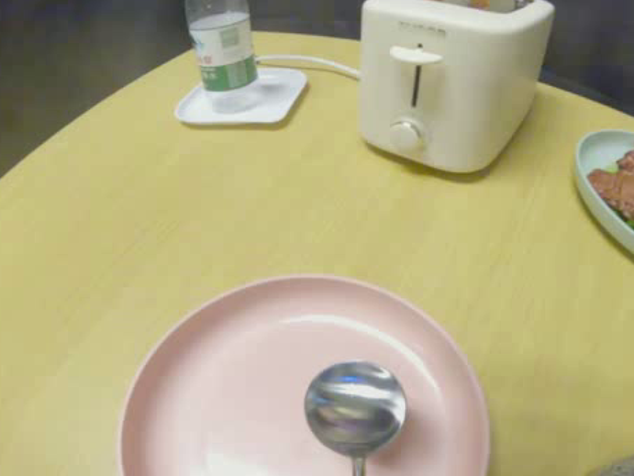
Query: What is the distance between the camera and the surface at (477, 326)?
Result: About 278 mm.
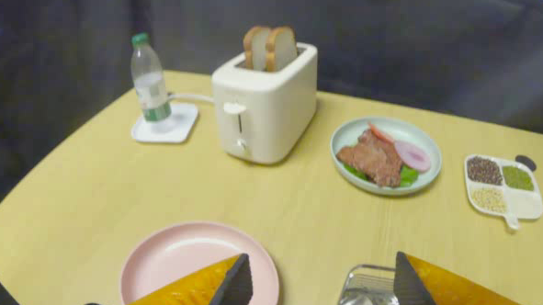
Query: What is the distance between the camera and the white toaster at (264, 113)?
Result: About 450 mm.
